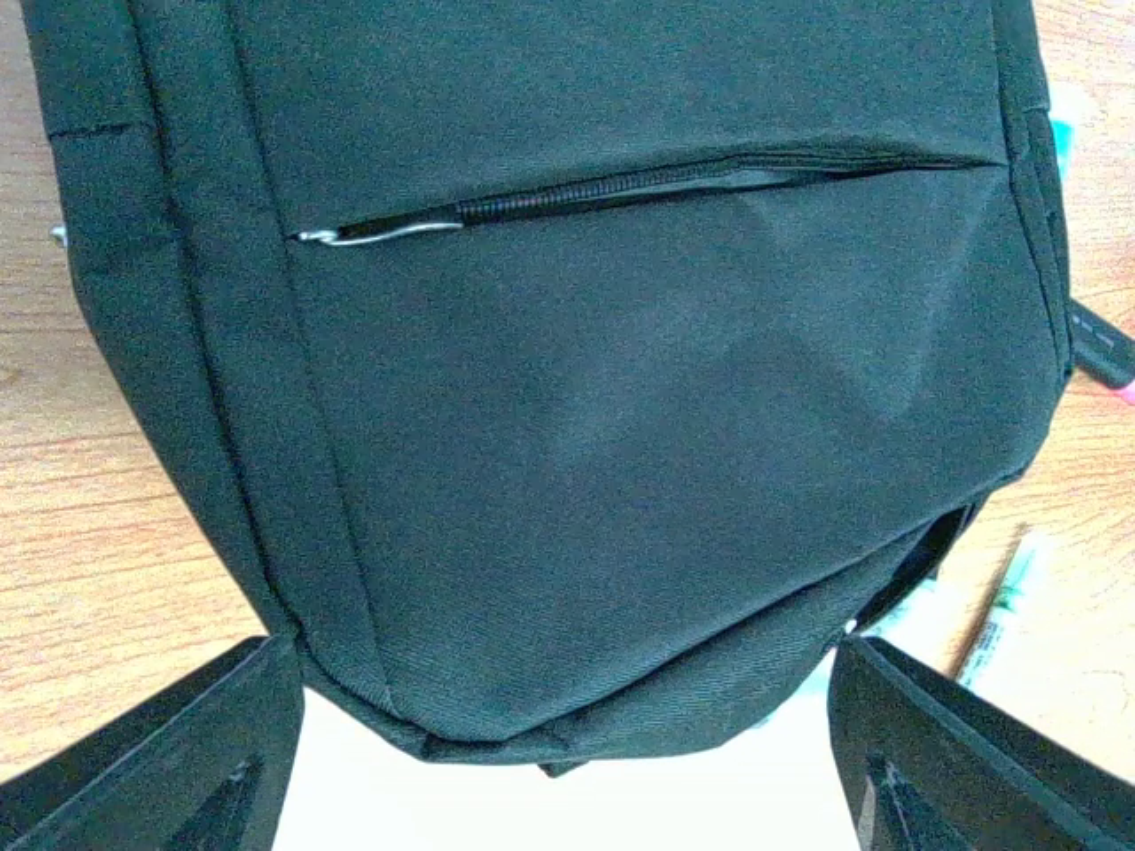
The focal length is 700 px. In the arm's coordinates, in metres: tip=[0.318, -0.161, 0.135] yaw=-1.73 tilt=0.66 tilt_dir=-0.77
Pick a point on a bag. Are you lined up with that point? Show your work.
Bag: at (573, 353)
Spot straight below the gripper: (481, 629)
Offset right in the picture ≈ 0.025 m
Offset up in the picture ≈ 0.058 m
Picture right, in the arm's axes = (cos(yaw), sin(yaw)) = (cos(-1.73), sin(-1.73)) = (-0.159, -0.987)
Picture up, in the arm's axes = (-sin(yaw), cos(yaw)) = (0.987, -0.159)
Move = offset right * picture right + offset up * picture up = 0.025 * (-0.159, -0.987) + 0.058 * (0.987, -0.159) = (0.053, -0.034) m
Target = tip + move = (0.318, -0.161) + (0.053, -0.034) = (0.371, -0.195) m
Length of the move = sqrt(0.053^2 + (-0.034)^2) = 0.063 m
Lined up (within 0.02 m)? 0.063 >= 0.02, so no
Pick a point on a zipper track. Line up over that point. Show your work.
Zipper track: at (770, 169)
Spot straight below the gripper: (481, 629)
Offset right in the picture ≈ 0.079 m
Offset up in the picture ≈ 0.111 m
Picture right, in the arm's axes = (cos(yaw), sin(yaw)) = (cos(-1.73), sin(-1.73)) = (-0.159, -0.987)
Picture up, in the arm's axes = (-sin(yaw), cos(yaw)) = (0.987, -0.159)
Move = offset right * picture right + offset up * picture up = 0.079 * (-0.159, -0.987) + 0.111 * (0.987, -0.159) = (0.097, -0.096) m
Target = tip + move = (0.318, -0.161) + (0.097, -0.096) = (0.415, -0.257) m
Length of the move = sqrt(0.097^2 + (-0.096)^2) = 0.136 m
Lined up to begin with (within 0.02 m)? 0.136 >= 0.02, so no
